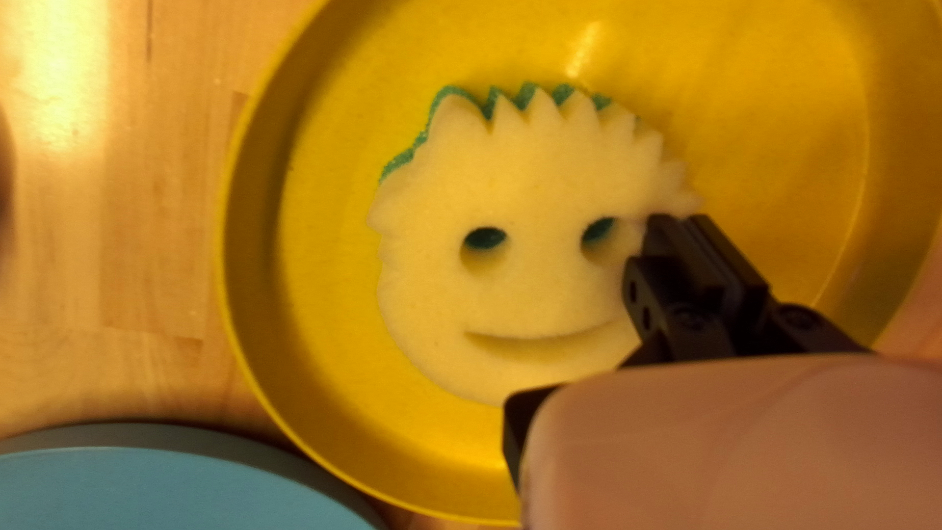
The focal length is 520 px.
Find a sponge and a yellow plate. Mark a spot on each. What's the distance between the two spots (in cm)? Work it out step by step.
Sponge: pixel (530, 186), depth ≈ 14.5 cm
Yellow plate: pixel (325, 197), depth ≈ 17.5 cm
Offset across the image ≈ 6.5 cm
Depth offset = 17.5 − 14.5 = 3.0 cm
Distance = √(offset across the image² + depth offset²) = √(6.5² + 3.0²) = 7.2 cm
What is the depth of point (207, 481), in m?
0.226
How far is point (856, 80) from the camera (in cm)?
17.9
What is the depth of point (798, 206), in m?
0.200
